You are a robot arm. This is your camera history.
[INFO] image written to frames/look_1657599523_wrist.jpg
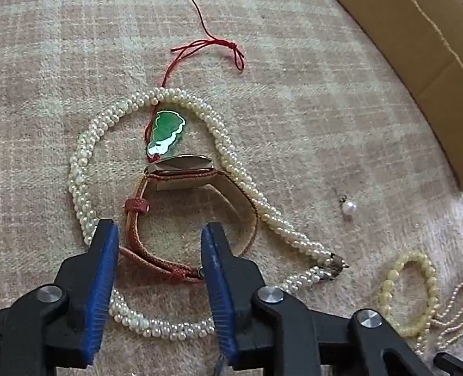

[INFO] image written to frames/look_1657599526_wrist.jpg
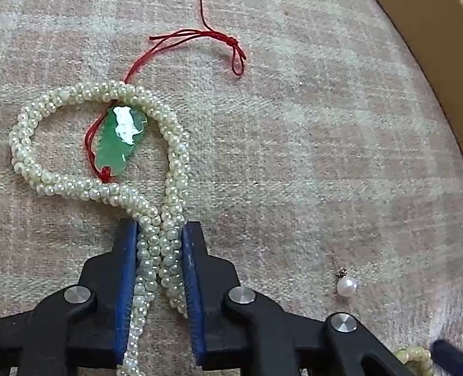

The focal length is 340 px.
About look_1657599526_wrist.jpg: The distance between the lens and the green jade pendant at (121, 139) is 12.3cm.
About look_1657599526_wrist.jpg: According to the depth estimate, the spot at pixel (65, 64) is 12.3cm from the camera.
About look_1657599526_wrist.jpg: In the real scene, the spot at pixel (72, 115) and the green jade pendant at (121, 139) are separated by 2.2cm, point to point.
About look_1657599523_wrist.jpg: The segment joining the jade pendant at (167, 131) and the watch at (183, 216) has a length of 4.6cm.
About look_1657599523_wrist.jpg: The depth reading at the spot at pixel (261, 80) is 20.4cm.
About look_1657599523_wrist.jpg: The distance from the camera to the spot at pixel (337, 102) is 22.2cm.
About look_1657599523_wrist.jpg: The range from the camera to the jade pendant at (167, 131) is 16.9cm.
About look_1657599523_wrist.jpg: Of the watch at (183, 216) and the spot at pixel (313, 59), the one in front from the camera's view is the watch at (183, 216).
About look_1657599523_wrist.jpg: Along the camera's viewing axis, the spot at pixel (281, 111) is 20.0cm out.
